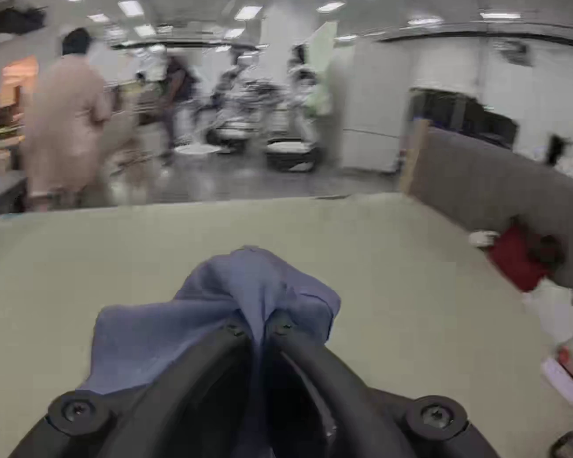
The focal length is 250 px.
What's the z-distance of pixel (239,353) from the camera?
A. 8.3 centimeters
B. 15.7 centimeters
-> A
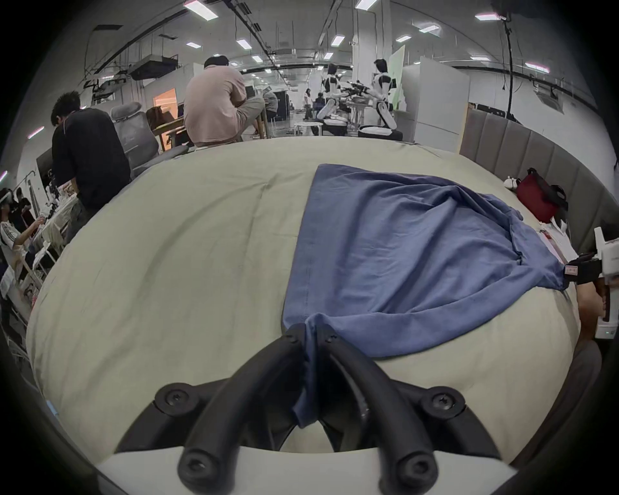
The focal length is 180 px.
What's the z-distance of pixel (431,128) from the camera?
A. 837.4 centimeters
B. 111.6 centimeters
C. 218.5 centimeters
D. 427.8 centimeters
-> C
